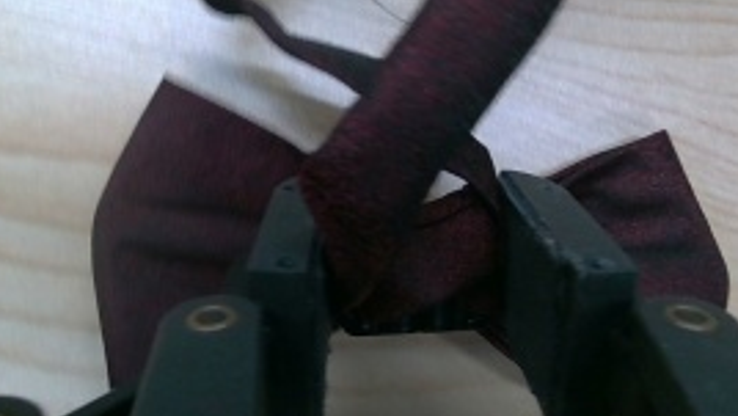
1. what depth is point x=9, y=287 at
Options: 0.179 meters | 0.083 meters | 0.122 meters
0.122 meters
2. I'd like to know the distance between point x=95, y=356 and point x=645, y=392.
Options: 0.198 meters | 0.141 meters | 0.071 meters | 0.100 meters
0.100 meters
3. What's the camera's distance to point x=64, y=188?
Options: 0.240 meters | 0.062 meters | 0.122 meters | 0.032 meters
0.122 meters
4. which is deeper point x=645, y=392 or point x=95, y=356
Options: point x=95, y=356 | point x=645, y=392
point x=95, y=356
